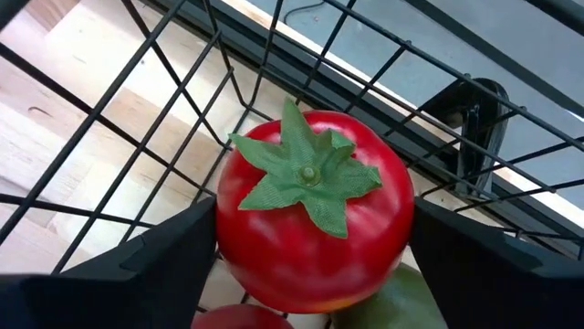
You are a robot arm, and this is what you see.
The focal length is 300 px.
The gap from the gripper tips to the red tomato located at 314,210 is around 3.4 centimeters.
